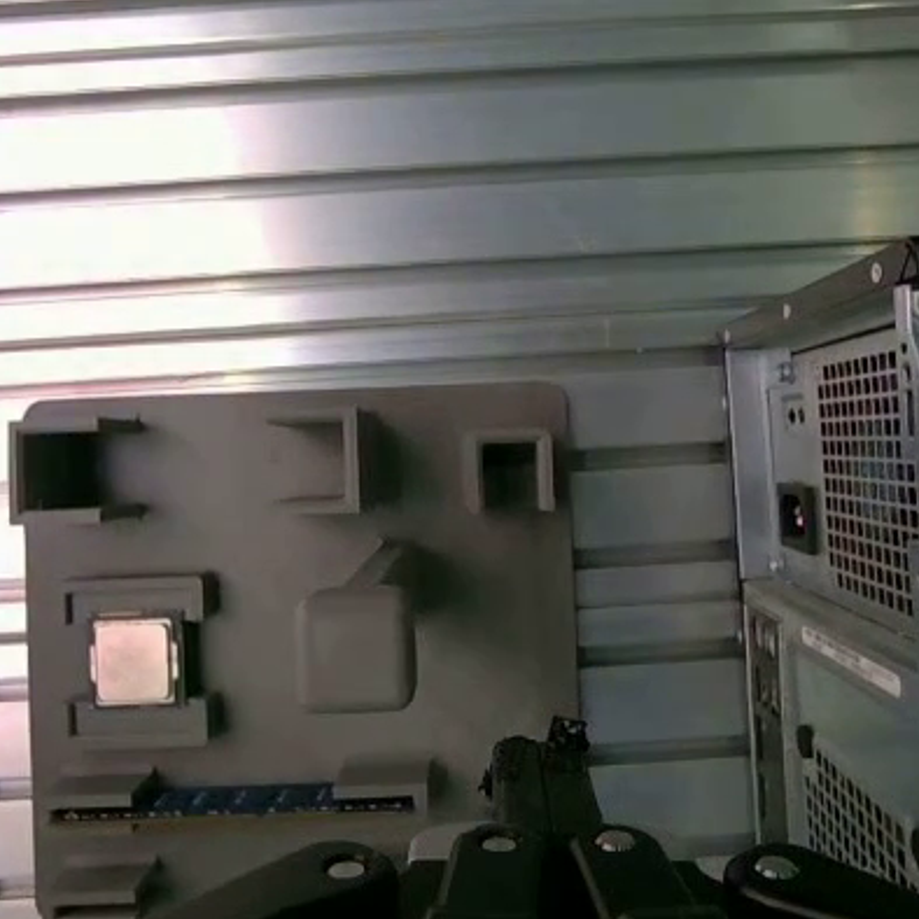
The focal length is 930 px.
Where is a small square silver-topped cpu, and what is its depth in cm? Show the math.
Position in the image: (136, 649)
Endpoints: (135, 616), (135, 705)
Size in the image = 705 - 616 = 89 px
Actual size ~ 3.4 cm
Distance from the camera = focal length * actual size / size in the image = 930 * 3.4 / 89 = 35.5 cm
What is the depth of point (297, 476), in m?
0.371
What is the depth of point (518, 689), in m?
0.370
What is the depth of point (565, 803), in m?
0.135
